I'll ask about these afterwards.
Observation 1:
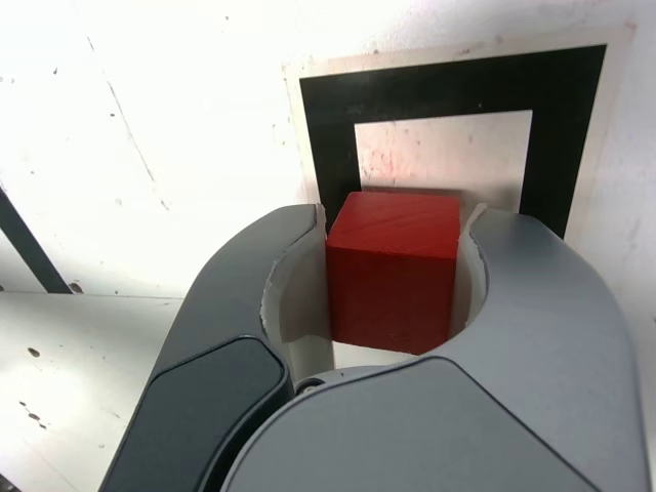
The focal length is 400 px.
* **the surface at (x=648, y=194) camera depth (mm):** 142
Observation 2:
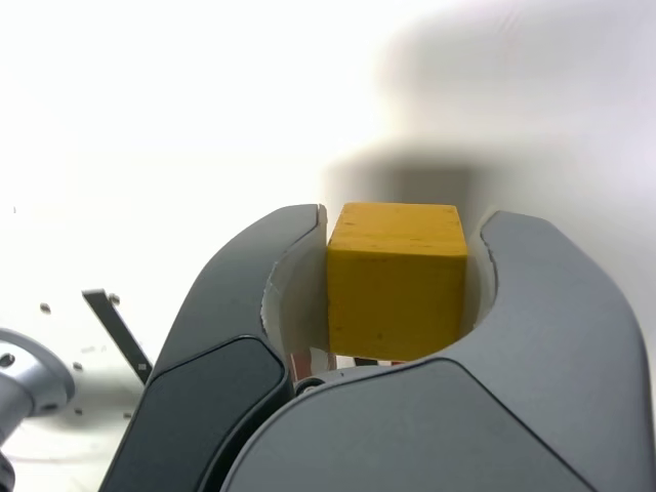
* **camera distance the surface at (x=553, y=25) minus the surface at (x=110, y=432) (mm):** -223
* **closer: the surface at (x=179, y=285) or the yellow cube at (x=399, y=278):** yellow cube at (x=399, y=278)
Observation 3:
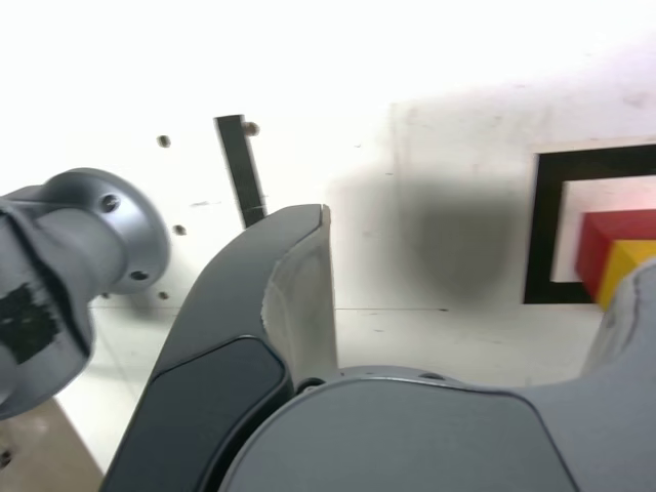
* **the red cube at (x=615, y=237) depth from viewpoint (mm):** 208
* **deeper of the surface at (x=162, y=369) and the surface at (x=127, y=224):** surface at (x=127, y=224)
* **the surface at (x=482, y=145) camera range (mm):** 231
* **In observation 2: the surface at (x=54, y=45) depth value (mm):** 205
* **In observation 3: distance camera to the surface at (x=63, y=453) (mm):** 1963
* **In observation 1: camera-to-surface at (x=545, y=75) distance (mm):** 127
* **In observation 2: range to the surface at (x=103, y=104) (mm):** 219
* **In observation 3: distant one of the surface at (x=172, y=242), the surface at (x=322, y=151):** surface at (x=172, y=242)
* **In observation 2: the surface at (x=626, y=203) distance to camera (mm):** 214
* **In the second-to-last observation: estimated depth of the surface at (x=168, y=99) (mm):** 213
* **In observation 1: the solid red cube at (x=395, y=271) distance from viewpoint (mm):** 116
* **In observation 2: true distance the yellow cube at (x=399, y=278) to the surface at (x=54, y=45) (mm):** 217
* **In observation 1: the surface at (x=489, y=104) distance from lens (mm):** 136
